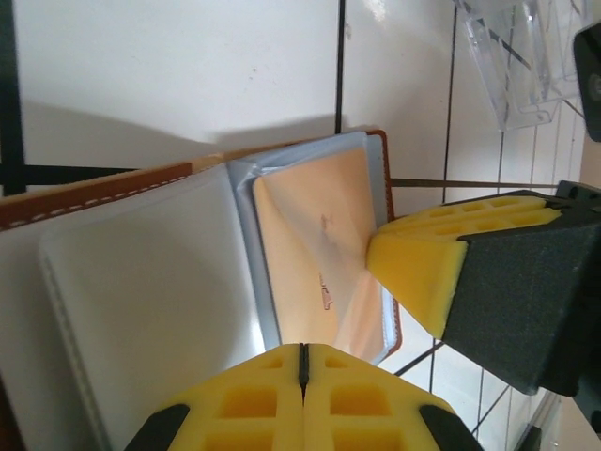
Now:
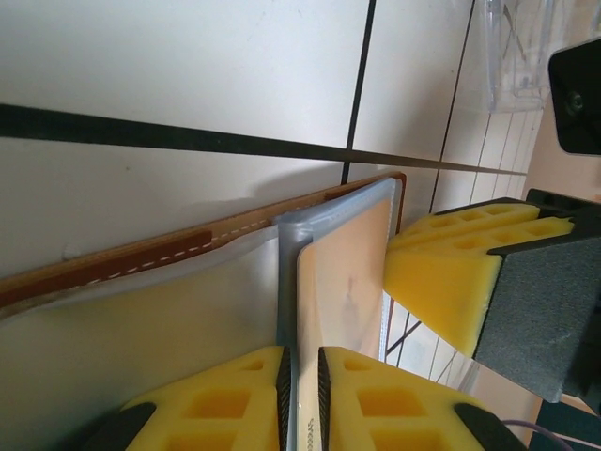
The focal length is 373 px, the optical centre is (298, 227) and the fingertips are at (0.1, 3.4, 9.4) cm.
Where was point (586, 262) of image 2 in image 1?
[558, 252]
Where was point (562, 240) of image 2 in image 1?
[536, 229]
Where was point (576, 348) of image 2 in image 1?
[552, 340]
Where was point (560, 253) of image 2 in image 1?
[529, 242]
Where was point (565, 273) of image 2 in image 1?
[537, 262]
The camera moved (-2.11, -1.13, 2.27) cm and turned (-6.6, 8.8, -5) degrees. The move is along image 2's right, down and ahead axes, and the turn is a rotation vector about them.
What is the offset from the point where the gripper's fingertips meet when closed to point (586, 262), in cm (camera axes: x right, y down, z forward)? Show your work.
In image 1: (558, 252)
Lens distortion: small
With the camera's turn undone = (558, 252) rotated by (6.6, -8.8, 5) degrees = (479, 227)
Parallax in x = 479 − 586 = -107 px
Pixels from centre = 479 − 298 = 181 px
Depth = (focal length × move right − pixels from centre × move ahead) / parallax = (373 × (-2.11) − 181 × 2.27) / (-107) = (-787.03 − 410.87) / (-107) = -1197.9 / (-107) = 11.2 cm
Right of the camera ≈ 8.8 cm
Down from the camera ≈ 1.1 cm
Offset = (right, down, depth) − fingertips = (8.8, 1.1, 11.2) − (0.1, 3.4, 9.4) = (8.7, -2.3, 1.8) cm
Between the fingers? no
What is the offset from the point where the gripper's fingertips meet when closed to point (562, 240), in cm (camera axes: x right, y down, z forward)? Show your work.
In image 1: (536, 229)
Lens distortion: small
With the camera's turn undone = (536, 229) rotated by (6.6, -8.8, 5) degrees = (463, 204)
Parallax in x = 463 − 562 = -99 px
Pixels from centre = 463 − 298 = 165 px
Depth = (focal length × move right − pixels from centre × move ahead) / parallax = (373 × (-2.11) − 165 × 2.27) / (-99) = (-787.03 − 374.55) / (-99) = -1161.58 / (-99) = 11.7 cm
Right of the camera = (x − centre x) × depth / focal length = (562 − 298) × 11.7 / 373 = 8.3 cm
Down from the camera = (y − centre y) × depth / focal length = (240 − 227) × 11.7 / 373 = 0.4 cm
Offset = (right, down, depth) − fingertips = (8.3, 0.4, 11.7) − (0.1, 3.4, 9.4) = (8.2, -3.0, 2.3) cm
Between the fingers? no
